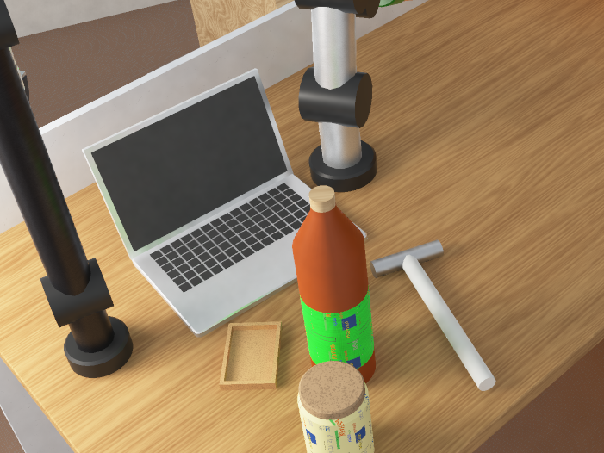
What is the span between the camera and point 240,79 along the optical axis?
1.48 metres

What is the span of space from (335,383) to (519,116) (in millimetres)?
773

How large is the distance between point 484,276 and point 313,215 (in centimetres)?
39.9

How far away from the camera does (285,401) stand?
122.5cm

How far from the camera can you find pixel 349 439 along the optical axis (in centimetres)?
107.0

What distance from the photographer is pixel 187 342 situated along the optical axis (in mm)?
1325

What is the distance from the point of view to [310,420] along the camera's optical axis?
105.7cm

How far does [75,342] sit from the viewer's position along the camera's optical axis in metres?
1.30

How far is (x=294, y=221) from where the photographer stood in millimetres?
1477

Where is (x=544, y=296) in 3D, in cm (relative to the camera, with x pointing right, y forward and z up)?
(34.8, 131.2, -10.1)

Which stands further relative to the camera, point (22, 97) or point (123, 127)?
point (123, 127)

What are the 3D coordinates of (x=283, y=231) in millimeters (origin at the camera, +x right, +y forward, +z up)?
(-30, 1462, -8)

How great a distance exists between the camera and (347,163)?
1.52m

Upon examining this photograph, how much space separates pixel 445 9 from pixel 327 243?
41.31 inches

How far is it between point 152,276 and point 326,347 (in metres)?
0.37

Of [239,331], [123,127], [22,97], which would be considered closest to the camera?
[22,97]

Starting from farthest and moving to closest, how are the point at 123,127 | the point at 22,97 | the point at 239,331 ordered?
1. the point at 123,127
2. the point at 239,331
3. the point at 22,97

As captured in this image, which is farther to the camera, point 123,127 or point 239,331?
point 123,127

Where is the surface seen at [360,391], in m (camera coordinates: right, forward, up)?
(0.068, 1.055, -0.191)

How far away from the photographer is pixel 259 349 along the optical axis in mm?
1295

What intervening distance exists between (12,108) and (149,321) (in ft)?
1.52

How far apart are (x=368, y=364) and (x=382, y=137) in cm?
55.0
